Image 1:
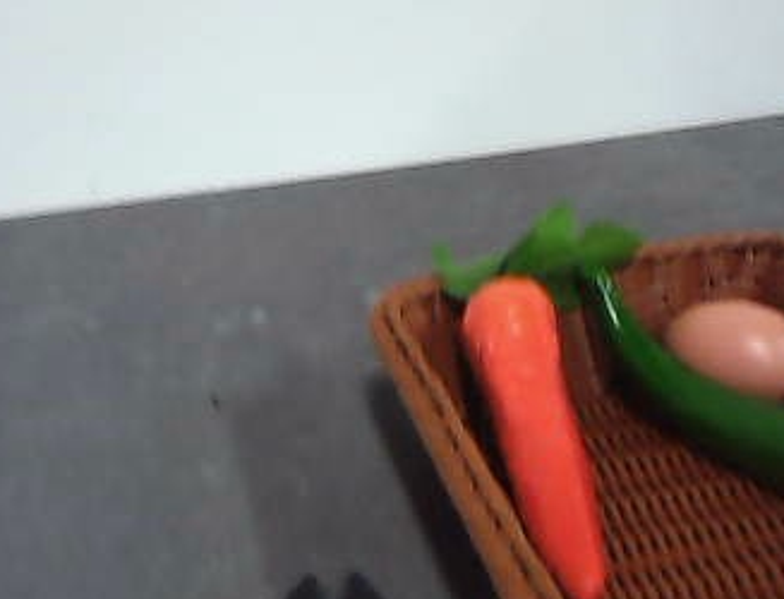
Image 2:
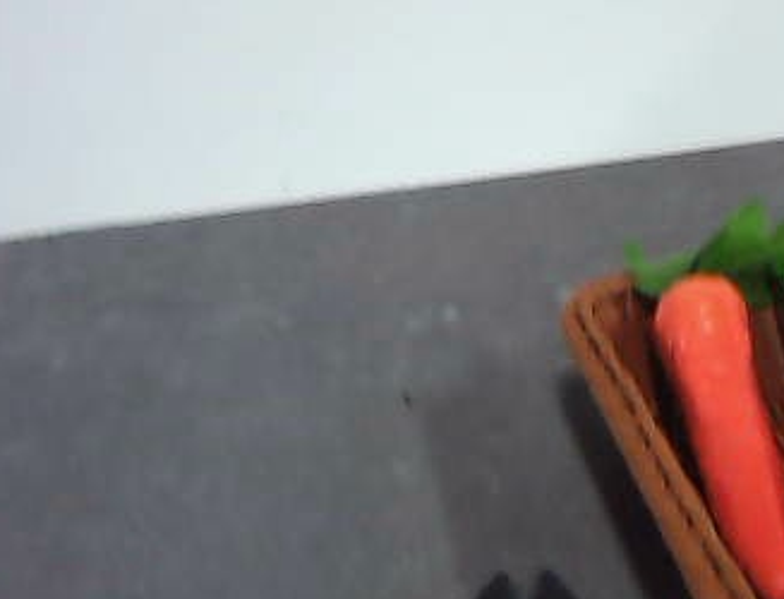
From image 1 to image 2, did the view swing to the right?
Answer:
no
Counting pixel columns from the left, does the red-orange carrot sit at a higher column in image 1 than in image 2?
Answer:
no
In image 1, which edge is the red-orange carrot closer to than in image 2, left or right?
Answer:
left
